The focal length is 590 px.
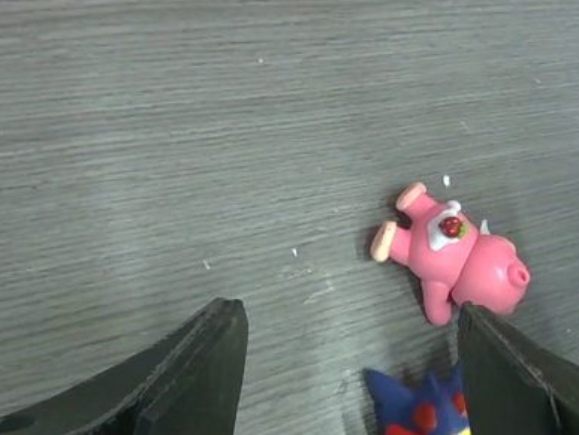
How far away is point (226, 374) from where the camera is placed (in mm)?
134

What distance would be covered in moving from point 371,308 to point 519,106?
13.1cm

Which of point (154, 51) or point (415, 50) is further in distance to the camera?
point (415, 50)

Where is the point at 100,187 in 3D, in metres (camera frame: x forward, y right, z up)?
(0.214, -0.065, 0.010)

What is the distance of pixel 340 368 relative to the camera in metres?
0.23

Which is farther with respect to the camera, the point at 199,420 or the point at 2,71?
the point at 2,71

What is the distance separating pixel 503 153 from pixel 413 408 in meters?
0.13

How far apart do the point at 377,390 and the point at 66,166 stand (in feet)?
0.46

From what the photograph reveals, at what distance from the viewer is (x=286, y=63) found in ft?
0.81

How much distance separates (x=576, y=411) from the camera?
2.89 inches

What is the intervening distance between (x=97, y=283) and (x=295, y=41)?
0.12 meters

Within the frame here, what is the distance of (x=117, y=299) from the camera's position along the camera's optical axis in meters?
0.21

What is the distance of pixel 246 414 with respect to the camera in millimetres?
215

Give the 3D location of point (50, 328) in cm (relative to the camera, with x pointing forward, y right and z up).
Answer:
(20.1, -7.8, -3.7)

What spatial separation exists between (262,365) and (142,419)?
139mm

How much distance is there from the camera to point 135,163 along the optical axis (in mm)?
219

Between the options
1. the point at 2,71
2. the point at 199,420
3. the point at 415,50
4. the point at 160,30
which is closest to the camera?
the point at 199,420

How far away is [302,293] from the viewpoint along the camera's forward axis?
0.23m

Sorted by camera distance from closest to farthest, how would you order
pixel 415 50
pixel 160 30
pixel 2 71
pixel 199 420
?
1. pixel 199 420
2. pixel 2 71
3. pixel 160 30
4. pixel 415 50

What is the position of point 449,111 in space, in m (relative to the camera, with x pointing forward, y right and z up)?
(0.268, 0.074, 0.049)

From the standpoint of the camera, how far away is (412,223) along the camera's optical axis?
23.8cm

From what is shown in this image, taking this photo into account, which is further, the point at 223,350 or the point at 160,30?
the point at 160,30

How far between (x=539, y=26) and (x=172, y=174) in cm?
20.6
